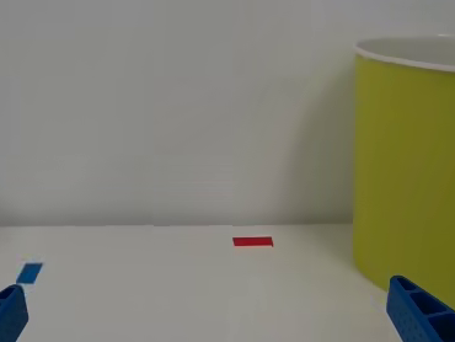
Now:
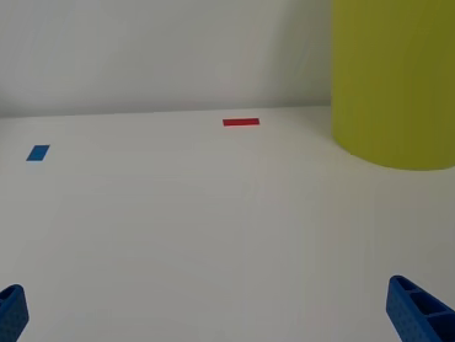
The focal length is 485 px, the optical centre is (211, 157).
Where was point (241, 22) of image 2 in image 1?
[257, 136]
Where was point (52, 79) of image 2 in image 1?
[52, 186]
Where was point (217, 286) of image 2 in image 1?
out of view
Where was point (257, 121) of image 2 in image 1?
[270, 240]
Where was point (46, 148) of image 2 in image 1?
[38, 266]
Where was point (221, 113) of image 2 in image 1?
[231, 230]
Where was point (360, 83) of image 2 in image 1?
[391, 213]
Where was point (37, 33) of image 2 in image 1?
[41, 140]
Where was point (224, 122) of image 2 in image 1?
[233, 240]
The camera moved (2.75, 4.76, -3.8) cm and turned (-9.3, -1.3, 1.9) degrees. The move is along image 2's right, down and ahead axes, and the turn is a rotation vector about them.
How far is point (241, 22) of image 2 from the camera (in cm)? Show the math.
Same point in image 1: (257, 136)
Lens distortion: small
Without the rotation = (257, 136) rotated by (9.3, 1.3, -1.9) degrees = (267, 54)
Parallax in y = 54 - 22 = 32 px
Pixels from centre = 54 - 157 = -103 px
Depth = (focal length * move down - pixels from centre * move ahead) / parallax = (485 * 4.76 - (-103) * (-3.8)) / 32 = (2308.6 - 391.4) / 32 = 1917.2 / 32 = 59.9 cm
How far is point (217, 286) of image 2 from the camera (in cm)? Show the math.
Same point in image 1: out of view, so can't triangulate
Estimated depth: about 36.7 cm
